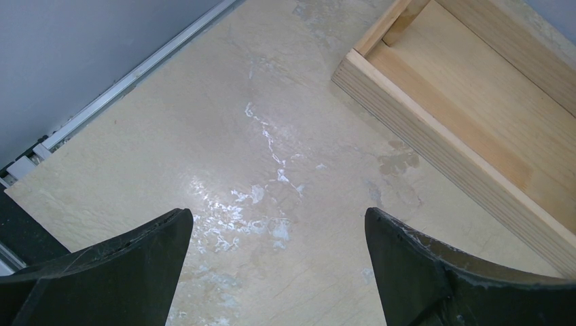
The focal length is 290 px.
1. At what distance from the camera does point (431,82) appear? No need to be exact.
The depth is 40 cm.
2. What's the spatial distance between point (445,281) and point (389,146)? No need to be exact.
It comes to 31 cm.
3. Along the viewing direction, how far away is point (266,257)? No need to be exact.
The camera is 31 cm from point (266,257).
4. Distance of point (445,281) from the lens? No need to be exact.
Close to 7 cm.
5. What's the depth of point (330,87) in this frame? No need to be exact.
The depth is 37 cm.
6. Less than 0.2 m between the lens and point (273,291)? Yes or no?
no
